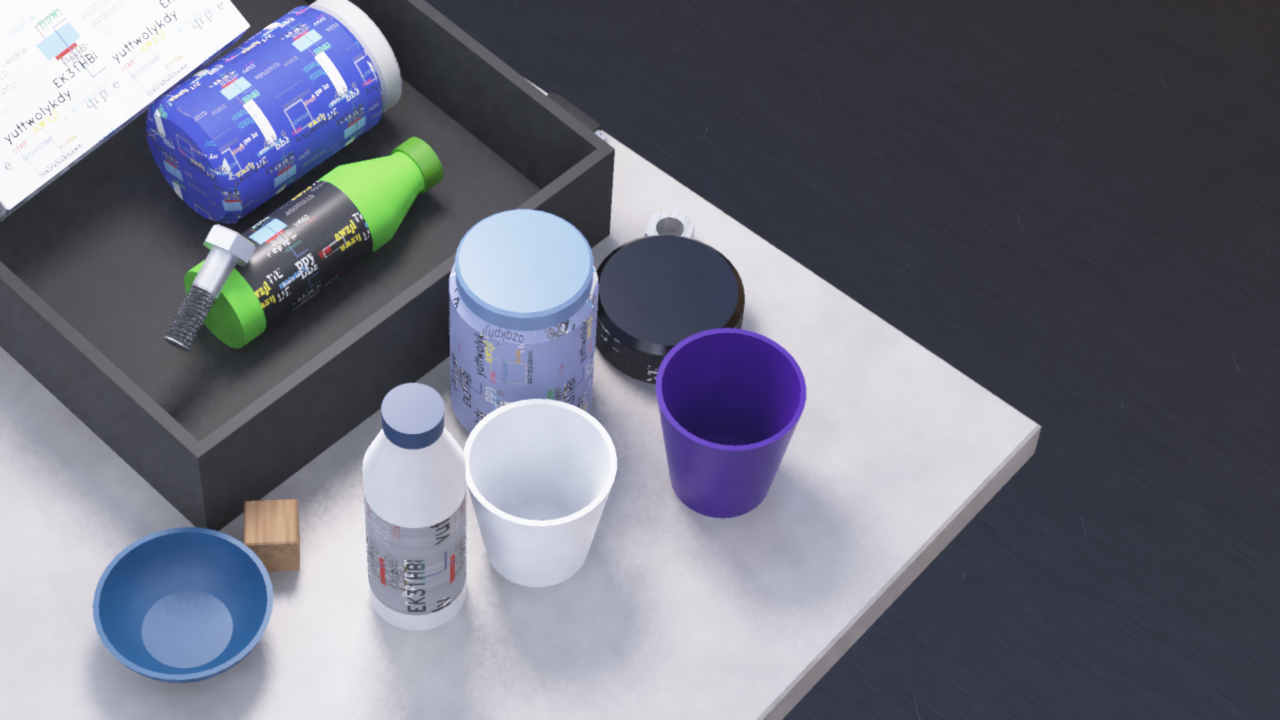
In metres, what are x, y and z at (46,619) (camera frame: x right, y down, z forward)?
(-0.305, 0.134, 1.486)

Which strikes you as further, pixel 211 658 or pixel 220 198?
pixel 220 198

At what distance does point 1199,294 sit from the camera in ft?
9.39

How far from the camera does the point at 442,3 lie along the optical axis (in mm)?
3049

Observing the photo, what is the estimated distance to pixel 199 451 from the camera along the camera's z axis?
146.2 centimetres

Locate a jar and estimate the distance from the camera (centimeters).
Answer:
(521, 315), 146.6 centimeters

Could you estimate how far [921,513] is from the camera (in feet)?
5.09

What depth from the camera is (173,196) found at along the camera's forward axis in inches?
65.09

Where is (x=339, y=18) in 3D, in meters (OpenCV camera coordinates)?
(-0.170, -0.194, 1.638)

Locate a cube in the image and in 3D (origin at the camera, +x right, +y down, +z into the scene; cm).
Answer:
[273,533], at (-18.9, 9.0, 149.1)

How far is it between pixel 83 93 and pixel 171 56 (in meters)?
0.05

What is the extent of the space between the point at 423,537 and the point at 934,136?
1632 millimetres

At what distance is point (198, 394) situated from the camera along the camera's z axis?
1.57 meters

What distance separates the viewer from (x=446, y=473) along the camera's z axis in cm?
140.0

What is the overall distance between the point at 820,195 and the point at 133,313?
140.0 cm

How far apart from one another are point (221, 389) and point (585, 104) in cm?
143.8

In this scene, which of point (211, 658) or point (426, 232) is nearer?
point (211, 658)

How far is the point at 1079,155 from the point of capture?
9.727ft
